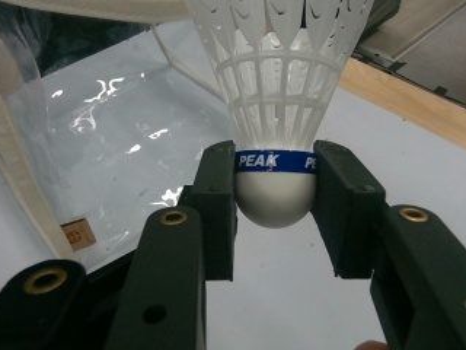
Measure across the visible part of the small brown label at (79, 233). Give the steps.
Real span ~ 1.6 cm
Edge pixels: (68, 238), (89, 229)
Span in the image = sqrt((89 - 68)**2 + (238 - 229)**2) = 23 px
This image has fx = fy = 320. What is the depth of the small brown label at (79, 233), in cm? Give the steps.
Depth = focal length * real span / span in the image = 320 * 1.6 / 23 = 22.3 cm
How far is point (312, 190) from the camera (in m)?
0.10
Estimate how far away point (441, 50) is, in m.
1.77
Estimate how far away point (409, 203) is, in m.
0.30
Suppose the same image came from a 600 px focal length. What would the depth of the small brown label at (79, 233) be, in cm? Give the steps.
Depth = focal length * real span / span in the image = 600 * 1.6 / 23 = 41.7 cm
